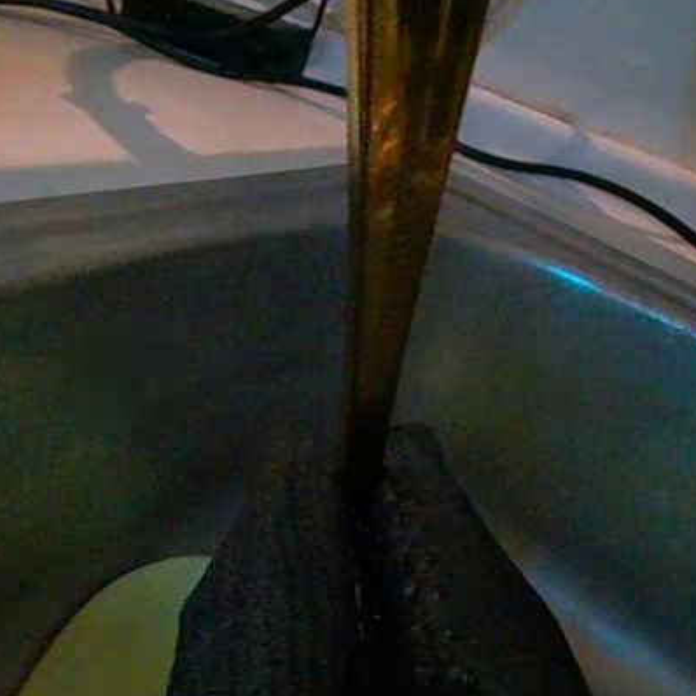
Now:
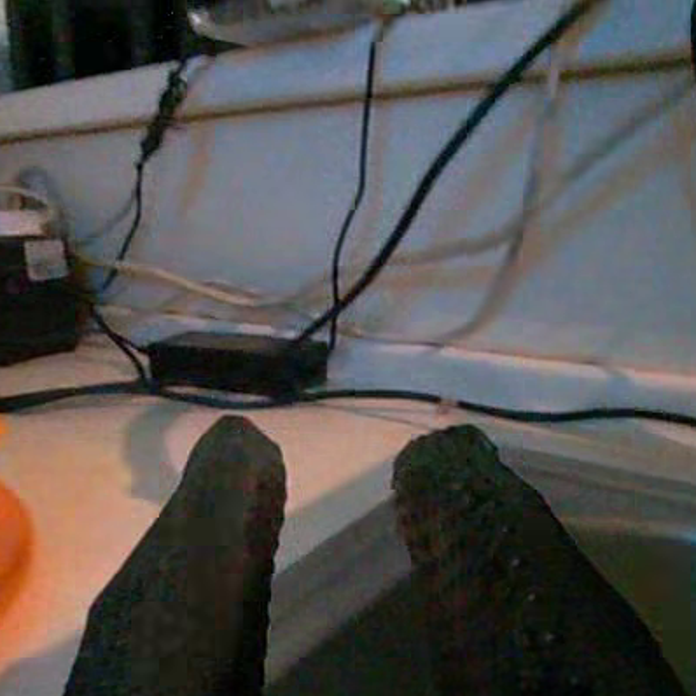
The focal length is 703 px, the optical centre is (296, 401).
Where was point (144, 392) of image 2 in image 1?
[109, 25]
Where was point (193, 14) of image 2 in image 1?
out of view
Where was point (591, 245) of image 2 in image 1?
out of view
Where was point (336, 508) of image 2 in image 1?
[266, 168]
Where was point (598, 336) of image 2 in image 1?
[579, 90]
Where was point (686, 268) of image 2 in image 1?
[690, 30]
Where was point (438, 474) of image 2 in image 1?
on the gripper
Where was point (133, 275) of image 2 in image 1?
out of view
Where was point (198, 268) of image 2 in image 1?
out of view
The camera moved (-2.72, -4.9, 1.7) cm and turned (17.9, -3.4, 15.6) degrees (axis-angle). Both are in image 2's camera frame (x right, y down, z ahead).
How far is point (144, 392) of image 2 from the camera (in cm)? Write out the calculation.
In image 1: (109, 25)
Lens distortion: small
With the camera's turn undone = (109, 25) rotated by (-17.9, 3.4, -15.6) degrees = (112, 325)
Shift in y = 325 - 392 = -67 px
Pixels from centre = 325 - 401 = -76 px
Depth = (focal length * move down - pixels from centre * move ahead) / shift = (703 * (-4.9) - (-76) * 1.7) / (-67) = (-3444.7 - (-129.2)) / (-67) = -3315.5 / (-67) = 49.5 cm
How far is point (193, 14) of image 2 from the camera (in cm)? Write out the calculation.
In image 1: out of view, so can't triangulate
Estimated depth: about 43.5 cm
